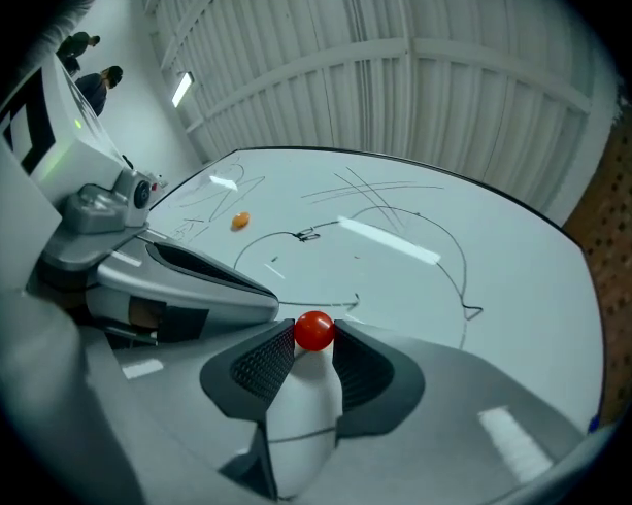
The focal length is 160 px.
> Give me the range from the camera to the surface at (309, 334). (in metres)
Its depth is about 0.100 m.
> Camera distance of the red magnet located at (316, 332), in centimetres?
10.0 cm, roughly.
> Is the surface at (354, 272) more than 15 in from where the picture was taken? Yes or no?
no
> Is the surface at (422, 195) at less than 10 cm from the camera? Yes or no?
no
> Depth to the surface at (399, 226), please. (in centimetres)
I'd say 17.6 cm.
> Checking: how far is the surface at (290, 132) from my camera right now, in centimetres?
Depth: 154.1 cm.
